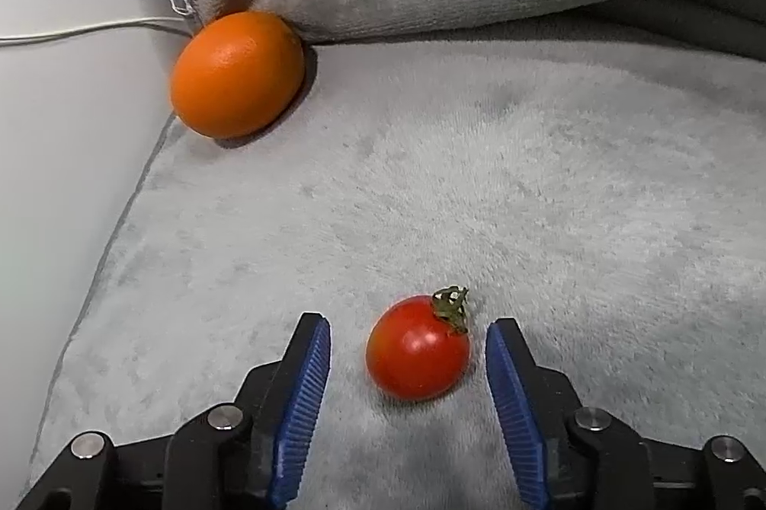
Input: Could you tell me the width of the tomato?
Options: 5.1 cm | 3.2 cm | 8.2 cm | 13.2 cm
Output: 3.2 cm
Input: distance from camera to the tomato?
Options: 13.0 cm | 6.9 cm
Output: 13.0 cm
